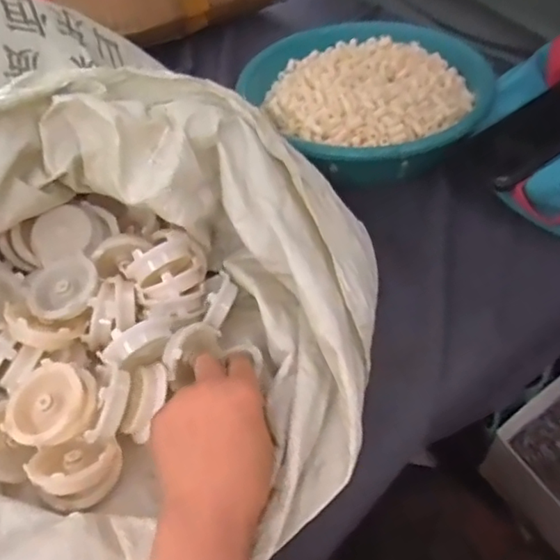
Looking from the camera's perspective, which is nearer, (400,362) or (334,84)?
(400,362)

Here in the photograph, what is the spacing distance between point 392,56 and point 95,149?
364 mm

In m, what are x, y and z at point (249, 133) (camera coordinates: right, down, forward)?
(-0.024, -0.116, 0.440)

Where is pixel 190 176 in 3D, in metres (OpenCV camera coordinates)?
(-0.070, -0.081, 0.435)

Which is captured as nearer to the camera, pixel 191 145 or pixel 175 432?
pixel 175 432

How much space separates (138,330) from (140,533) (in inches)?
5.48

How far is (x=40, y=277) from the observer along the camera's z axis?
18.06 inches

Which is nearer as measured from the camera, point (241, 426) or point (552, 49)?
point (241, 426)

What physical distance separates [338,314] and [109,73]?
26.4cm

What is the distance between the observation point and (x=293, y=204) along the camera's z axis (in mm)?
427

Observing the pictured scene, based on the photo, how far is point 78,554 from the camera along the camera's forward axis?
34.1 cm

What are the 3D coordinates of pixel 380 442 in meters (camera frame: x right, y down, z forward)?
(0.075, 0.120, 0.413)

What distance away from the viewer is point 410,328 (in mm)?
447

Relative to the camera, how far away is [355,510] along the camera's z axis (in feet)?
1.320

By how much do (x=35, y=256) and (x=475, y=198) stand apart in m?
0.412

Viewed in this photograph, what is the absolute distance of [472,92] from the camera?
58.2 centimetres

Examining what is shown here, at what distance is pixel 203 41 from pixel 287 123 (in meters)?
0.324

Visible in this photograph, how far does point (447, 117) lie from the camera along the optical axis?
558 mm

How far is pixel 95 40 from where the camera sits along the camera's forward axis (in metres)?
0.564

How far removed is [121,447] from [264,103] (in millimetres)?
389

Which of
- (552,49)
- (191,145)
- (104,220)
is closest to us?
(191,145)

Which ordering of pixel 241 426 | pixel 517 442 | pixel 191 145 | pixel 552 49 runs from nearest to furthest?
pixel 241 426 → pixel 191 145 → pixel 552 49 → pixel 517 442

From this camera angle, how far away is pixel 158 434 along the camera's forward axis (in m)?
0.360
